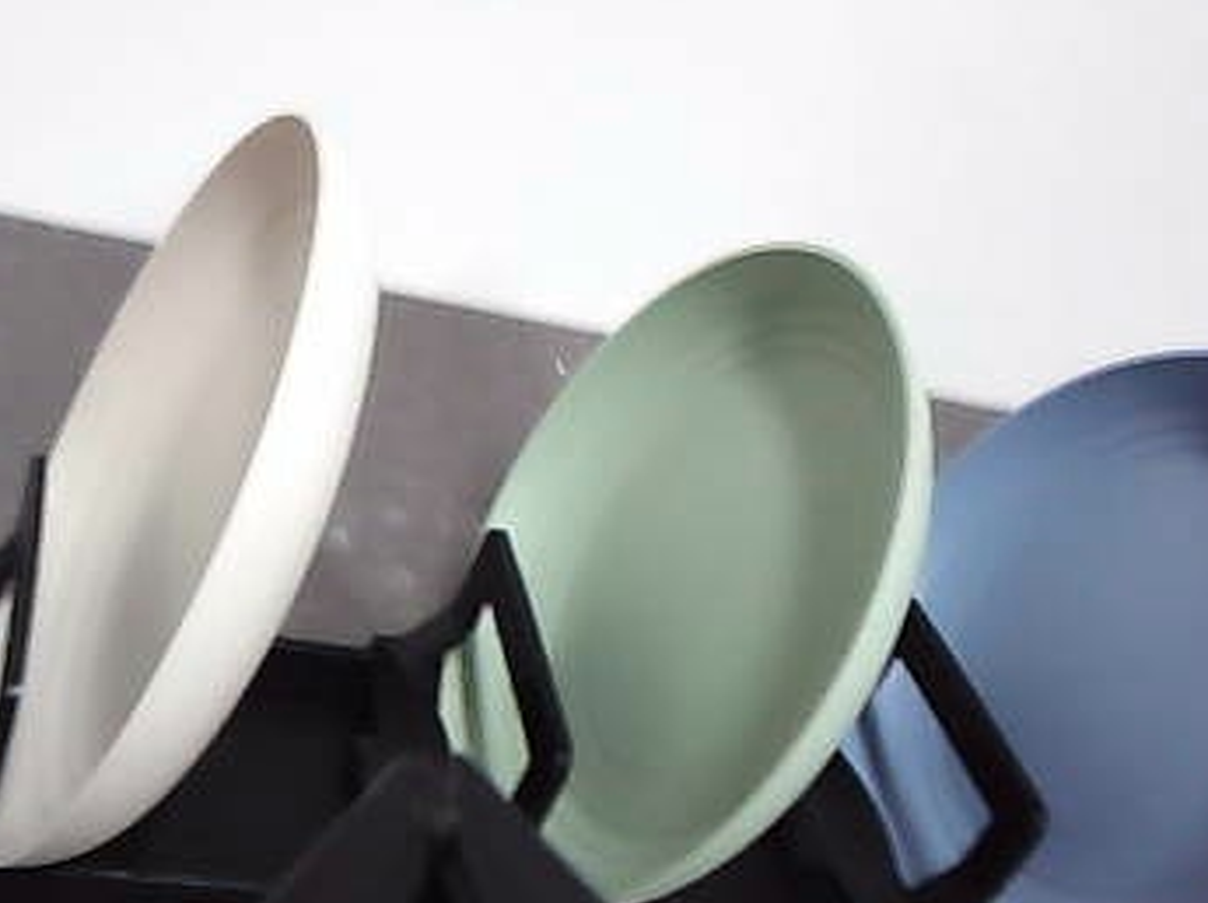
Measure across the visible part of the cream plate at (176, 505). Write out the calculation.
Actual span ≈ 18.3 cm
Edge pixels: (18, 866), (342, 137)
Span in the image = √((342 - 18)² + (866 - 137)²) = 798 px
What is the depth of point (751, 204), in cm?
80.0
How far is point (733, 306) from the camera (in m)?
0.48
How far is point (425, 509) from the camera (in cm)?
63.8
